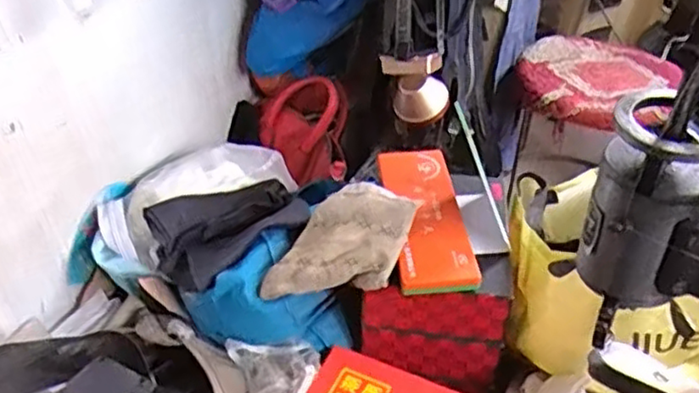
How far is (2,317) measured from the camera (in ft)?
2.432

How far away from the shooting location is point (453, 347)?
78.1 centimetres

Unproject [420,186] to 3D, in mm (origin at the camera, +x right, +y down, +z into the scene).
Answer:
(86, -12, 831)

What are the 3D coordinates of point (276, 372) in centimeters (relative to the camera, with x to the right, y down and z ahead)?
(-8.3, 19.9, 77.1)

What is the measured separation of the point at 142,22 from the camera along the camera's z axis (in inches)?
33.52

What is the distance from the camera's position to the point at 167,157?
0.976m

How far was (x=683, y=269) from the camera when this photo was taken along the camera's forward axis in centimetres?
34.6

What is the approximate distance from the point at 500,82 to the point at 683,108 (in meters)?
0.706

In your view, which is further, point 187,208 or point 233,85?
point 233,85

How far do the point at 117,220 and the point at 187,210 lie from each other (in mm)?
84

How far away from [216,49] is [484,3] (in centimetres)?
39.3

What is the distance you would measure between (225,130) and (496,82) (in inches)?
16.68

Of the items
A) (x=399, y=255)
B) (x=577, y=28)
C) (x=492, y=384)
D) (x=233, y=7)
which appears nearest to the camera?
(x=399, y=255)

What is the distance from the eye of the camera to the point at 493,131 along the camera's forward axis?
41.08 inches

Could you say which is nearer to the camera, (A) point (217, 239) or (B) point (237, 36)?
(A) point (217, 239)

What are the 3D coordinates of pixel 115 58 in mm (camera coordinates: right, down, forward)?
(-282, -166, 825)

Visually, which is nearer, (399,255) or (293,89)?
(399,255)

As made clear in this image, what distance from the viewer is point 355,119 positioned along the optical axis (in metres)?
1.131

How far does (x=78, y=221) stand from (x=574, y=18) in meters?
0.925

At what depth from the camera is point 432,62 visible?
891mm

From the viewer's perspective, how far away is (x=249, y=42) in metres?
1.030

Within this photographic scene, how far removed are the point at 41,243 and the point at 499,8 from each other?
65.9 cm

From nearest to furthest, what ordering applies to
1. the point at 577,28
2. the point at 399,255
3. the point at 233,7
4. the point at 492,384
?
the point at 399,255, the point at 492,384, the point at 233,7, the point at 577,28
